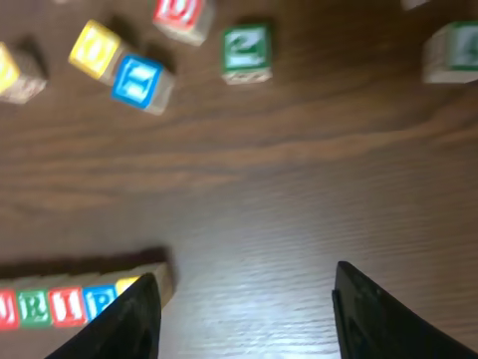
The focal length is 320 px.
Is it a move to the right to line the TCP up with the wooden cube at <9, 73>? No.
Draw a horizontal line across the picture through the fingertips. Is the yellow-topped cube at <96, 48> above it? Yes.
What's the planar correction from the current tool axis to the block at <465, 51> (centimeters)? Right by 13.7 centimeters / up by 6.0 centimeters.
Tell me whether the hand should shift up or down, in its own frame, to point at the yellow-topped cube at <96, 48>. Up.
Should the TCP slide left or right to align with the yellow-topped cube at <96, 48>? Left.
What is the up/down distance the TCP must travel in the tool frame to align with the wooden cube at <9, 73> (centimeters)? Up by 4.2 centimeters.
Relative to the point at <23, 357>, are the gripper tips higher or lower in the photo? Higher.
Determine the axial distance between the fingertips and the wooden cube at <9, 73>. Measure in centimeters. 18.2 centimeters.
